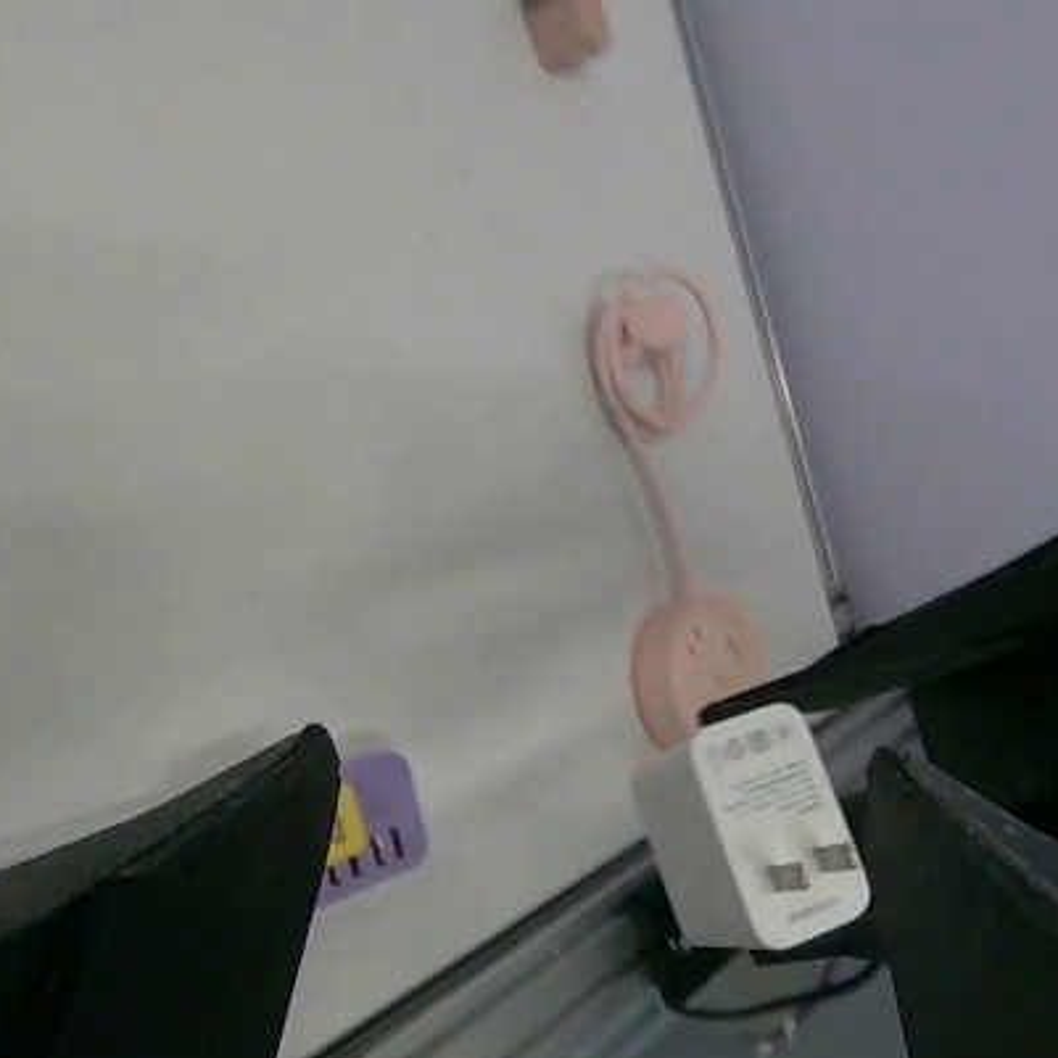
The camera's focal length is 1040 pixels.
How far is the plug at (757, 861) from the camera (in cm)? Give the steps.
Real size ≈ 5.3 cm
Edges: (707, 729), (790, 946)
Size in the image = √((790 − 707)² + (946 − 729)²) = 232 px
Distance = focal length × real size ÷ size in the image = 1040 × 5.3 ÷ 232 = 23.8 cm
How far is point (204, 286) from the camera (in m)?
0.414
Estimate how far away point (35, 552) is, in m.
0.351
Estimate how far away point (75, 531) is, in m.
0.362
